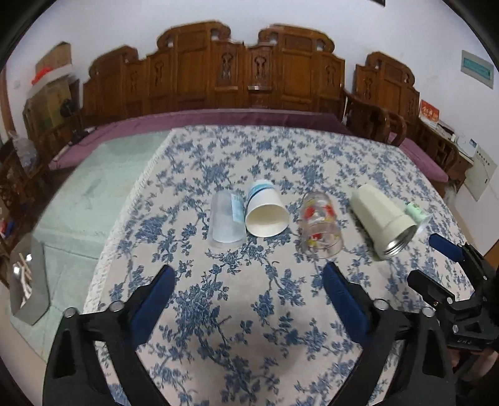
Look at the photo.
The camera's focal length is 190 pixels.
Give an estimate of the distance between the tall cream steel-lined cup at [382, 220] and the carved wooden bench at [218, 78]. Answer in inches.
49.6 inches
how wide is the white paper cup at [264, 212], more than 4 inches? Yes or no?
no
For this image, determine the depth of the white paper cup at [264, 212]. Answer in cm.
29.0 centimetres
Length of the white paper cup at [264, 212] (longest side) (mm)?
90 millimetres
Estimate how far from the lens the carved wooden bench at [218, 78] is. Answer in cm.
103.6 centimetres
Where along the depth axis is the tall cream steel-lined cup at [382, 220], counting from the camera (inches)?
10.5 inches
